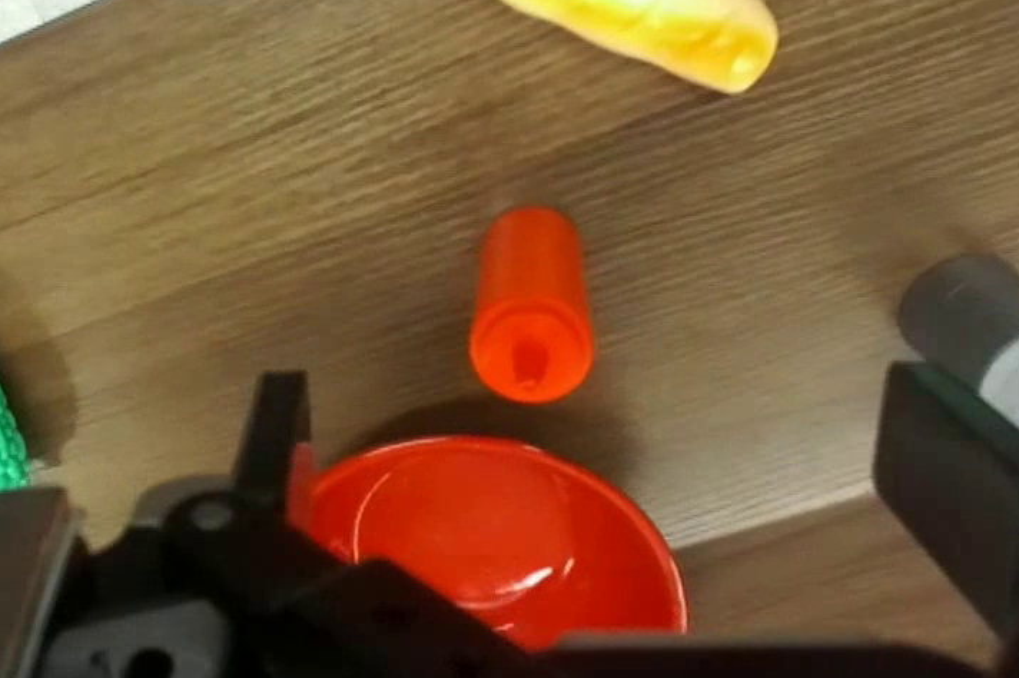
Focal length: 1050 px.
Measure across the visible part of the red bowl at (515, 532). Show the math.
Actual span ~ 13.5 cm
Edges: (349, 457), (685, 623)
Apparent span = sqrt((685 - 349)**2 + (623 - 457)**2) = 375 px
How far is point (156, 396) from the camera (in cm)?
41.3
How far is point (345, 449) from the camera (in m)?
0.417
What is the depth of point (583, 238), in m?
0.377
